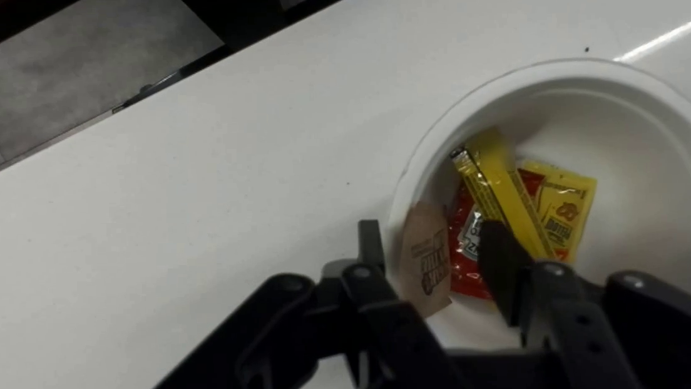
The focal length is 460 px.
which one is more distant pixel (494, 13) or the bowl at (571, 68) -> Pixel (494, 13).
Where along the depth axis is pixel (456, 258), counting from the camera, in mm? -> 226 millimetres.
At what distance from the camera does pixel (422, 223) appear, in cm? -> 19.3 centimetres.
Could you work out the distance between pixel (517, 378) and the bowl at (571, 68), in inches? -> 5.3 inches.
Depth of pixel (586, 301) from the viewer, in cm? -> 10.5 centimetres.
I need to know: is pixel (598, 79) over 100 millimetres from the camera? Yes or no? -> Yes.
